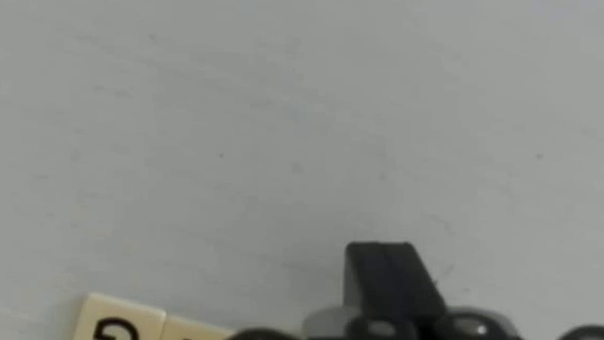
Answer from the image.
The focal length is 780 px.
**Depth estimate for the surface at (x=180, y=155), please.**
~17.5 cm

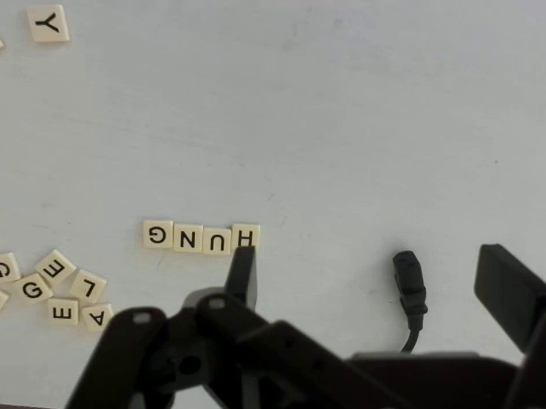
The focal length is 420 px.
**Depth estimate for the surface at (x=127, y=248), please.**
~28.4 cm

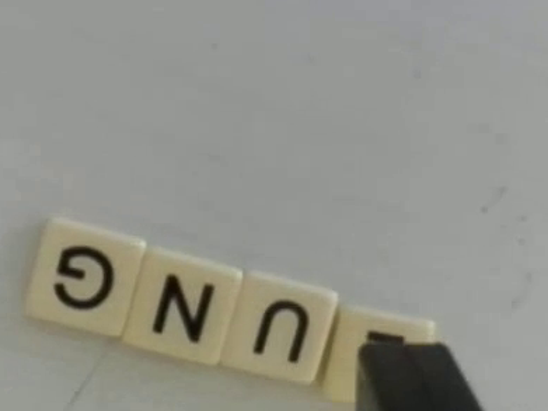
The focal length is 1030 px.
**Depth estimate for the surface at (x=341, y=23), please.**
~19.2 cm

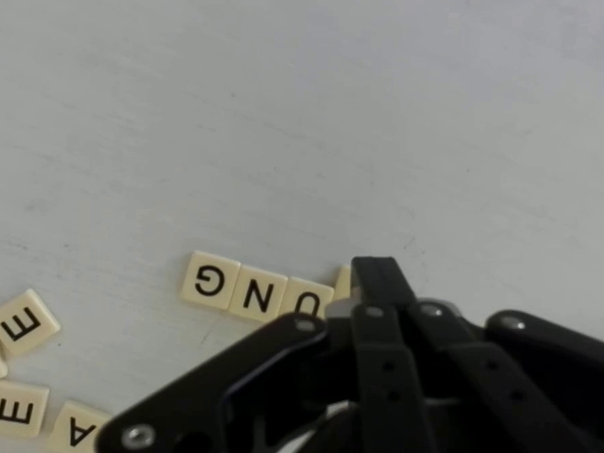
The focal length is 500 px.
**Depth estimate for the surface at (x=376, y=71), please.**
~18.9 cm

